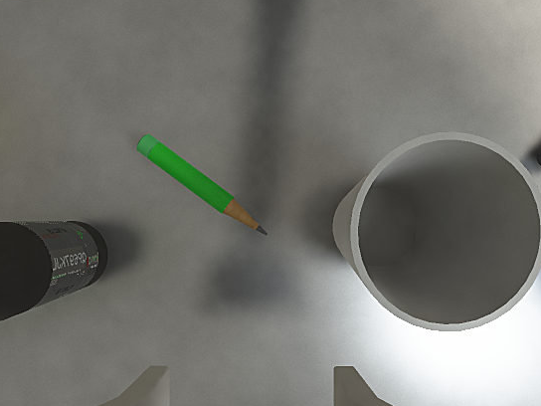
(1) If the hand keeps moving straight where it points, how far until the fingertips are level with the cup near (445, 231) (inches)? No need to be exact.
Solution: 2 inches.
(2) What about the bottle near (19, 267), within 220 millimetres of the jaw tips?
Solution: Yes.
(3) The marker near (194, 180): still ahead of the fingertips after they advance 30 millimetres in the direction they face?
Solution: Yes.
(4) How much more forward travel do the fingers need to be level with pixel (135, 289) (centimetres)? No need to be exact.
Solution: 8 centimetres.
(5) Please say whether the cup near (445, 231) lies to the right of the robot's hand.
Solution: Yes.
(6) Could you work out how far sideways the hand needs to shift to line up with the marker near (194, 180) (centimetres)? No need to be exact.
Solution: Left by 4 centimetres.
